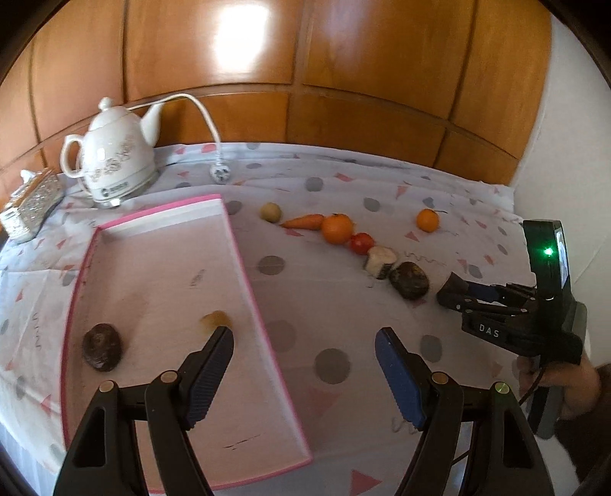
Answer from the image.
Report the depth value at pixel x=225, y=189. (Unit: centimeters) Close to 32.0 centimeters.
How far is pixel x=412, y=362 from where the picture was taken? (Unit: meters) Looks like 0.081 meters.
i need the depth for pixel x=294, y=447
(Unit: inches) Roughly 5.0 inches from the viewpoint.
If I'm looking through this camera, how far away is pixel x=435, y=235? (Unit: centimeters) Looks like 34.3 centimeters.
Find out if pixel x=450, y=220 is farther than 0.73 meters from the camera No
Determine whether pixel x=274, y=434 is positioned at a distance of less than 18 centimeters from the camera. Yes
